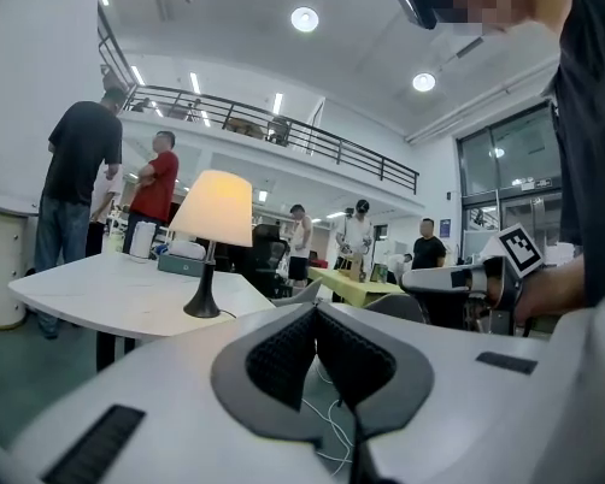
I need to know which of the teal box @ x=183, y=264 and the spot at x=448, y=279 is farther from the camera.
the teal box @ x=183, y=264
